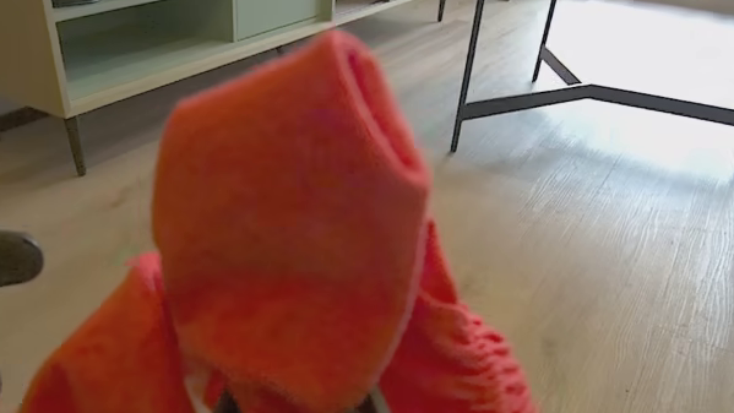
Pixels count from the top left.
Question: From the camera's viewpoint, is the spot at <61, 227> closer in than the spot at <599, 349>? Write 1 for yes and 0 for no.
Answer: 0

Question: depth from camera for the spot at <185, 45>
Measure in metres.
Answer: 1.57 m.

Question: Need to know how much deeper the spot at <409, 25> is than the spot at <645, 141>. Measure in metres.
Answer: 0.98 m.

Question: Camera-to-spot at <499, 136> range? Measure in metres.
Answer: 1.63 m.

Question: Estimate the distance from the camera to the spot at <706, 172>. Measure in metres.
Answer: 1.51 m.

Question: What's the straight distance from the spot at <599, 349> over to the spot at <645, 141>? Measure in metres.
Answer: 0.90 m.

